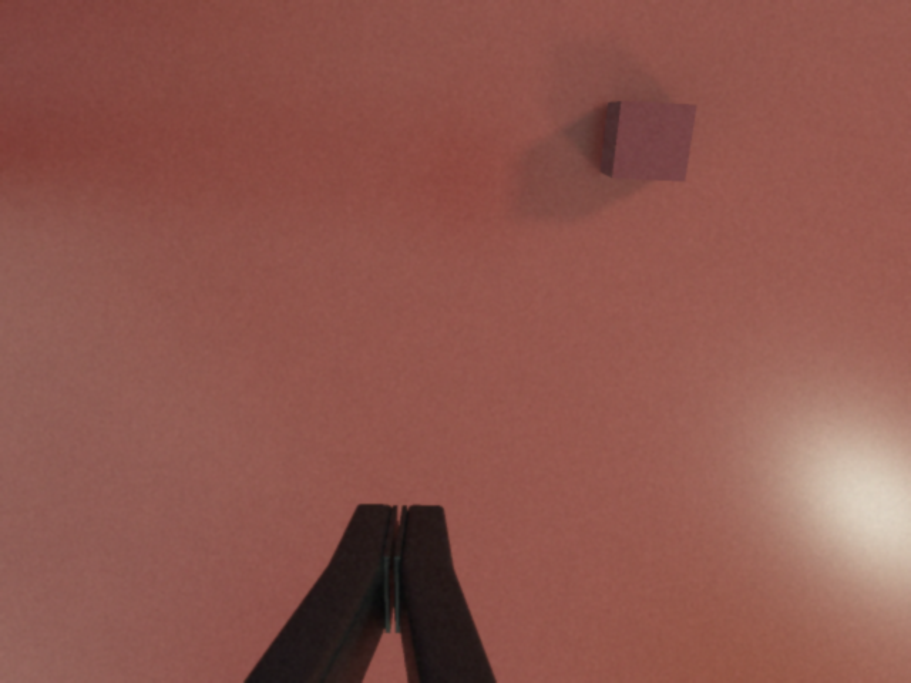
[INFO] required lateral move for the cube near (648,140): right
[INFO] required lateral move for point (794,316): right
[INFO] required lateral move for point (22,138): left
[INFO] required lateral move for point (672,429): right
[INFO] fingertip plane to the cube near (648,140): 18.2 centimetres
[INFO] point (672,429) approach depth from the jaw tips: 21.3 centimetres
